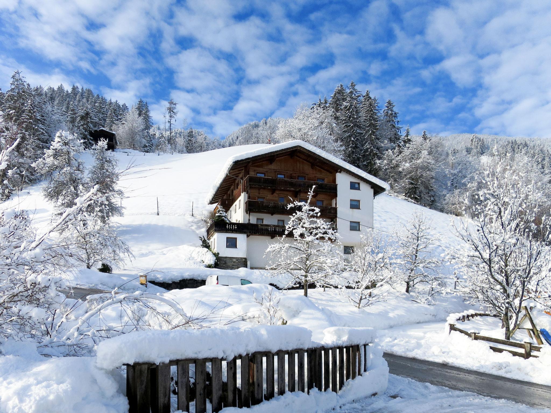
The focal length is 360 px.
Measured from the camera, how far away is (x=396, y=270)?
27.8m

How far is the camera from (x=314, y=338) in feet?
25.8

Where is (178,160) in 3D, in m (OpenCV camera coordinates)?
(-20.82, -9.93, 78.44)

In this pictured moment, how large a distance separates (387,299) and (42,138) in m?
55.6

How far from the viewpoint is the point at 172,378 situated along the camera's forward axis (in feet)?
13.9

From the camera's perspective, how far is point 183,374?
367 centimetres

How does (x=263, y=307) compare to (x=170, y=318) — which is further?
(x=263, y=307)

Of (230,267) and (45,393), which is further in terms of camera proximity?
(230,267)

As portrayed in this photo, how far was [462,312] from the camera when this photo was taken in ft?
76.3

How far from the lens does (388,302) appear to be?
81.4 feet

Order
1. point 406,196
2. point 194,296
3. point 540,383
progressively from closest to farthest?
1. point 540,383
2. point 194,296
3. point 406,196

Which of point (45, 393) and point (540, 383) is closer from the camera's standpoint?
point (45, 393)

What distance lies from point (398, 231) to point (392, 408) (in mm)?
29559

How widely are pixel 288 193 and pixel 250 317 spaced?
2737cm

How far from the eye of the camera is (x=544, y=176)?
65125 millimetres

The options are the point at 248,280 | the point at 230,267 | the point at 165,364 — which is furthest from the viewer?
the point at 230,267

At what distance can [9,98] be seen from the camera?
6.68m

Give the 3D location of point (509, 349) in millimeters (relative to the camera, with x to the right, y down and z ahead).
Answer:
(7952, 4885, 12398)

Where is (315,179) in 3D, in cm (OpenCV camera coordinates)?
(403, -267, 3628)

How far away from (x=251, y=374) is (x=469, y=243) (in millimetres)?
13251

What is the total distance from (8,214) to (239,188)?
32.3 metres

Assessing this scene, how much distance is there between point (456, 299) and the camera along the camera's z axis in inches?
1131

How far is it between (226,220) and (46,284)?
2877cm
